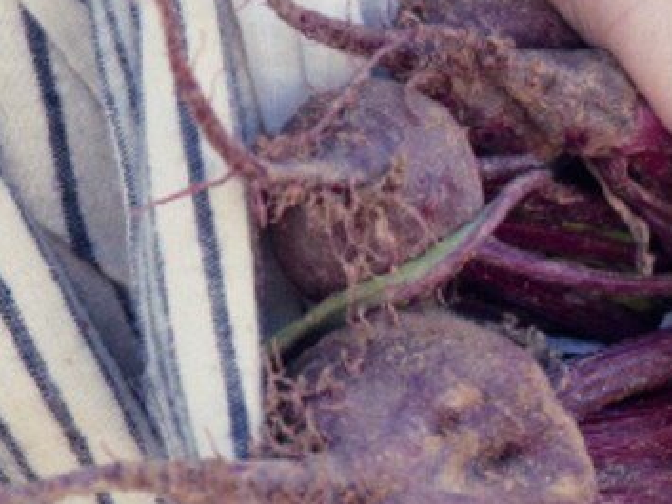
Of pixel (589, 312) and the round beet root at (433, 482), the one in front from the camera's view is the round beet root at (433, 482).
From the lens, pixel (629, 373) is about 51 cm away.
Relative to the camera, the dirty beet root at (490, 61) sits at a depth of 49 cm.
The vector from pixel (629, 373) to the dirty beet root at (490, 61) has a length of 7 cm.
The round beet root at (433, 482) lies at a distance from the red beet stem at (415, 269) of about 4 cm.
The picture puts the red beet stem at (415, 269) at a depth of 46 cm.
